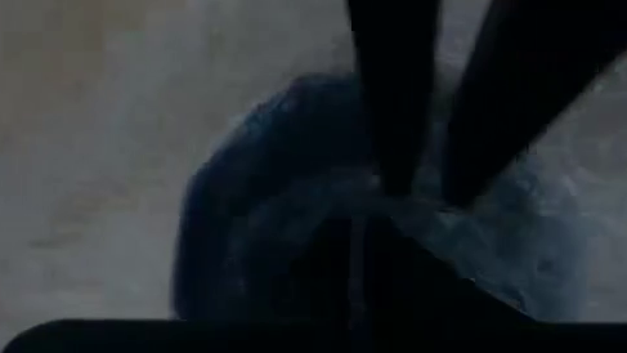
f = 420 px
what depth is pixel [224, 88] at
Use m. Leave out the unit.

0.174

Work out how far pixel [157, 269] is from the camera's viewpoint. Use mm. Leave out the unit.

177

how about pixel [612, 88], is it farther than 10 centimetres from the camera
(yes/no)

Yes.

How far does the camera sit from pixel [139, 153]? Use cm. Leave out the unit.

17.3

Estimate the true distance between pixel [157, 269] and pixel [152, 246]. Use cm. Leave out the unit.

1.0

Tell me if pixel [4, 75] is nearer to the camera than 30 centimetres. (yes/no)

Yes.

